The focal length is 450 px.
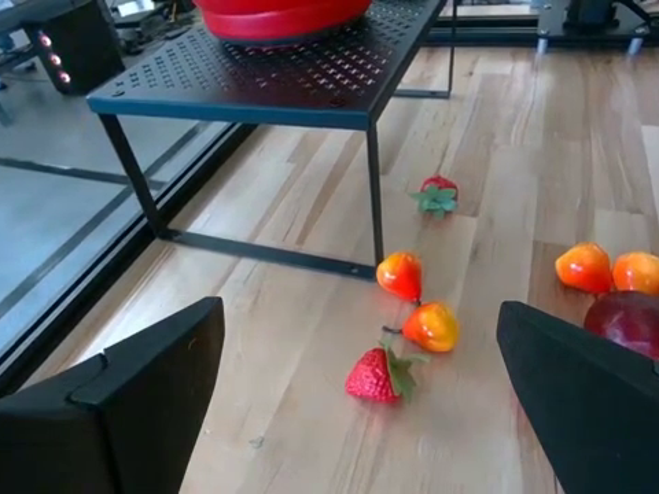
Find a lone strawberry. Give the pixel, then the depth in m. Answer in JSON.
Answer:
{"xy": [435, 195], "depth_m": 0.368}

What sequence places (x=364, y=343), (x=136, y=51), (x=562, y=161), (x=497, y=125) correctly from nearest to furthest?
1. (x=364, y=343)
2. (x=562, y=161)
3. (x=497, y=125)
4. (x=136, y=51)

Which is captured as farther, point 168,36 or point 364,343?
point 168,36

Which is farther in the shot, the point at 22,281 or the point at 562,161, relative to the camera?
the point at 22,281

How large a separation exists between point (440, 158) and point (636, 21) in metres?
0.37

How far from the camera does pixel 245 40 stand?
0.34 metres

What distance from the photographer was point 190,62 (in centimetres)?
34.9

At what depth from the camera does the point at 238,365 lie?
297mm

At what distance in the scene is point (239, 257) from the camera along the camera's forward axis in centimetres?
37.7

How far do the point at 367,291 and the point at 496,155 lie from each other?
212 millimetres

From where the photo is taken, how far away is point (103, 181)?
83.33 inches

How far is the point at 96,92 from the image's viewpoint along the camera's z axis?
1.077 ft

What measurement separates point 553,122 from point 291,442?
41.4cm

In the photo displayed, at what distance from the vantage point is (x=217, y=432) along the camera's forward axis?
10.41 inches

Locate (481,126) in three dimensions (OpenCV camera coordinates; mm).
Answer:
(164, -129, 480)

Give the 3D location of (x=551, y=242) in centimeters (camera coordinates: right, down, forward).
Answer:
(17.2, -0.4, 34.4)

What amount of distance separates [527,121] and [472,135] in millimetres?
64

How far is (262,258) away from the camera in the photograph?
37.3 cm
